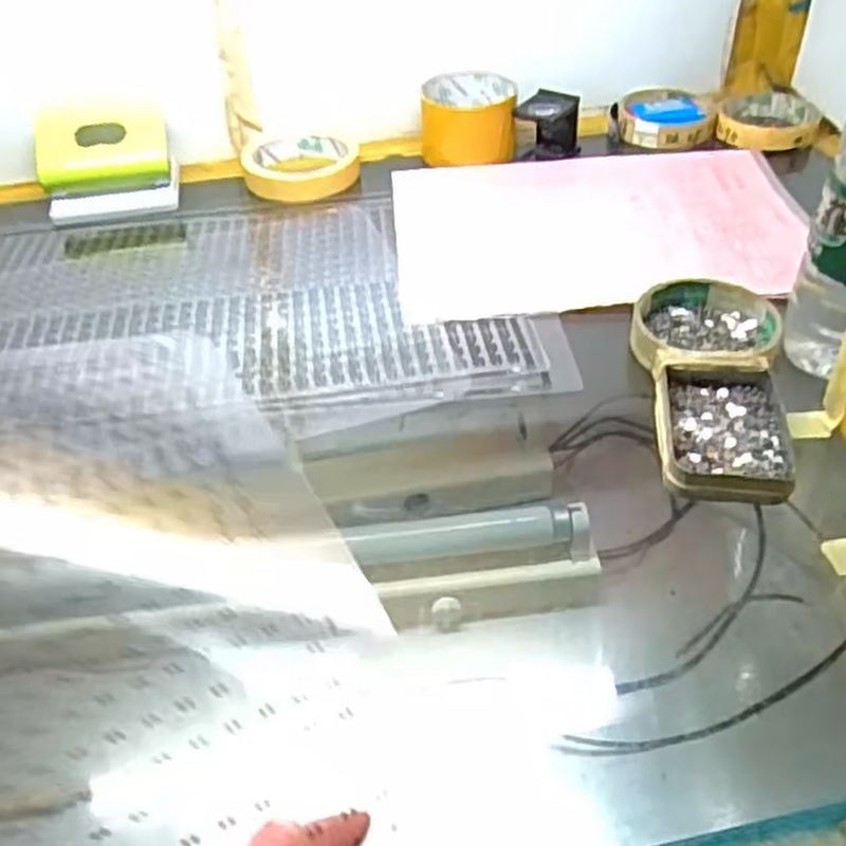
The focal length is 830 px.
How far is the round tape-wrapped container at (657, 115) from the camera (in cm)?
74.0
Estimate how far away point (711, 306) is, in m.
0.48
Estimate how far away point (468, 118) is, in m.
0.68
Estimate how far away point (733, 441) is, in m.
0.42
